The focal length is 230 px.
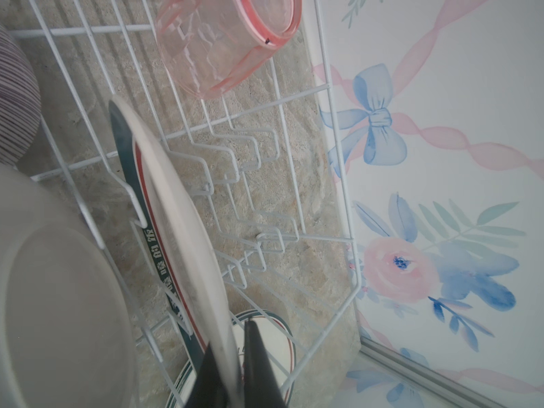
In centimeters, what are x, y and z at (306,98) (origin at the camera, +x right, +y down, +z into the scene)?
(4.9, -15.4, 36.7)

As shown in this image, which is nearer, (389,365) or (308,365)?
(308,365)

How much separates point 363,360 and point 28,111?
73.5 centimetres

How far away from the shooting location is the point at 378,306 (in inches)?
21.75

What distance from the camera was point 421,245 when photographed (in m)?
0.434

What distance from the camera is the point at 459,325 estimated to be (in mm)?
458

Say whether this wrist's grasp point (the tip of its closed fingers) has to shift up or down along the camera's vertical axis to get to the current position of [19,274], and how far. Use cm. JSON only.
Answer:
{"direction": "up", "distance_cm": 2.5}

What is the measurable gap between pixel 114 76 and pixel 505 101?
410 millimetres

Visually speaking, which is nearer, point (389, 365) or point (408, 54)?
point (408, 54)

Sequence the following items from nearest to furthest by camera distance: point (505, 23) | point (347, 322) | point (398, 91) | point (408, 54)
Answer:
1. point (505, 23)
2. point (408, 54)
3. point (398, 91)
4. point (347, 322)

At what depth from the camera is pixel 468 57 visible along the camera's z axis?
0.994 feet

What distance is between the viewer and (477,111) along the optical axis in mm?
320

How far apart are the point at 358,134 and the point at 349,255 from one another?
25.0 centimetres

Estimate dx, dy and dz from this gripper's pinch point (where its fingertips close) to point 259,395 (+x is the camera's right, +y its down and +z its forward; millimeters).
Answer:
(14, -5, -34)

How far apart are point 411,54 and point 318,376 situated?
20.04 inches

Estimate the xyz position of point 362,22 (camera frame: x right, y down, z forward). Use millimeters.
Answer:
(120, -233, 339)

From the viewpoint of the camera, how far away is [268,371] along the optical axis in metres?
0.067

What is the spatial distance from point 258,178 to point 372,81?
22.1 centimetres

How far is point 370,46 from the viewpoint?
1.136 ft

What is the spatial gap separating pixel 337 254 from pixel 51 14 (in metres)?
0.485

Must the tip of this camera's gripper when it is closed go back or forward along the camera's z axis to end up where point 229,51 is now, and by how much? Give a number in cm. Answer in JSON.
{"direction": "forward", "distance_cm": 6.6}

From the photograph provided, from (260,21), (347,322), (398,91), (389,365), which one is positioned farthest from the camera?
(389,365)

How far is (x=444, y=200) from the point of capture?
38.4cm

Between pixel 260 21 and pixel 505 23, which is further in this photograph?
pixel 505 23

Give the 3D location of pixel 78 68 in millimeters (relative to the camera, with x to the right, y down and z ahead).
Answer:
(-153, -101, 158)

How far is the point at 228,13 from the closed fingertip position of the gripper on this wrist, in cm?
16.7

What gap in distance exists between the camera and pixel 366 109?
0.387 metres
